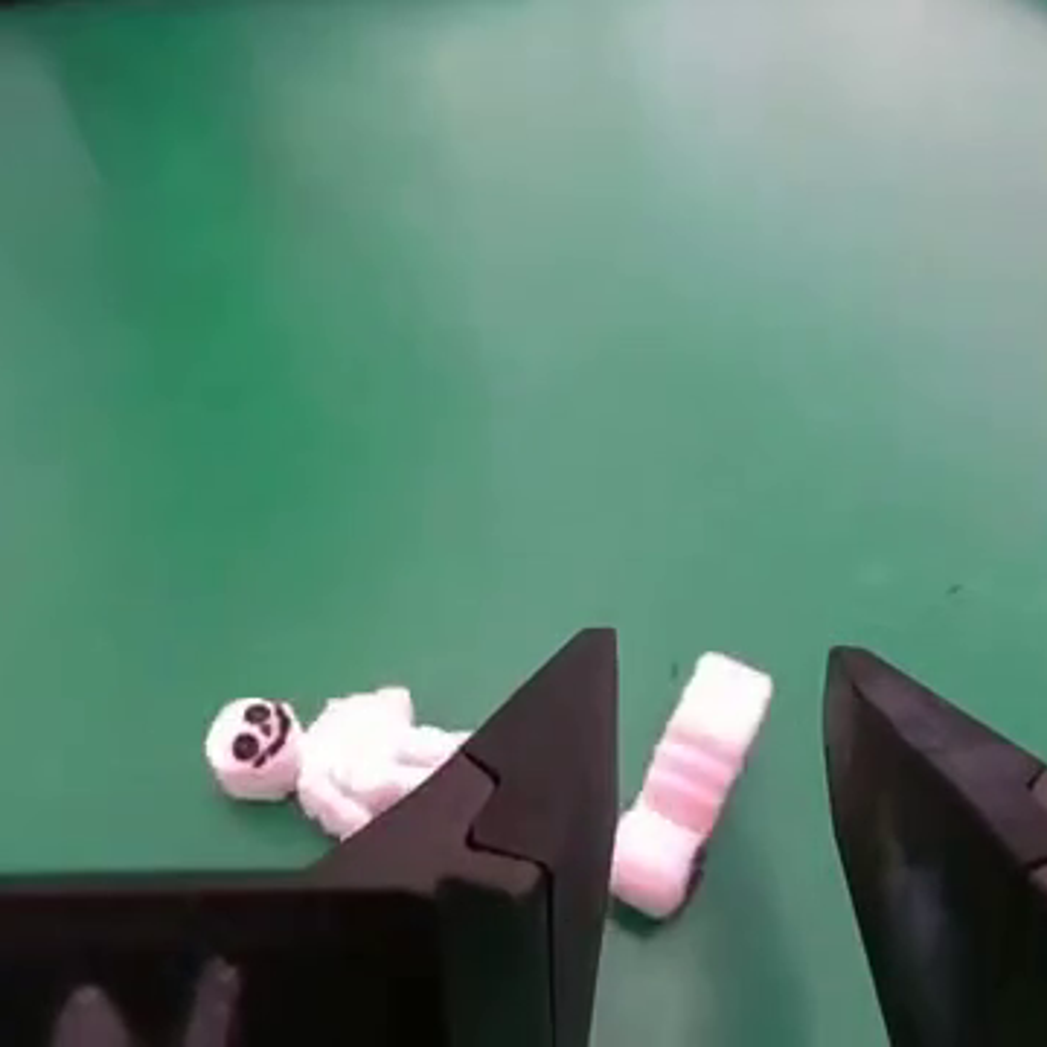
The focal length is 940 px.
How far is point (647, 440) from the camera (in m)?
0.187
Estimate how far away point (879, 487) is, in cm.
18.2
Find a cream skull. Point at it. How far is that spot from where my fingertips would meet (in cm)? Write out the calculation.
Where the fingertips would meet: at (716, 688), depth ≈ 10.9 cm
Cream skull: at (254, 740), depth ≈ 12.4 cm
Ahead = object depth - fingertip depth = 12.4 - 10.9 = 1.5 cm
Right of the fingertips ≈ -6.0 cm
Down from the fingertips ≈ 1.0 cm
Straight-line distance = √(ahead² + right² + down²) = √(1.5² + (-6.0)² + 1.0²) = 6.3 cm
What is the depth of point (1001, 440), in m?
0.195
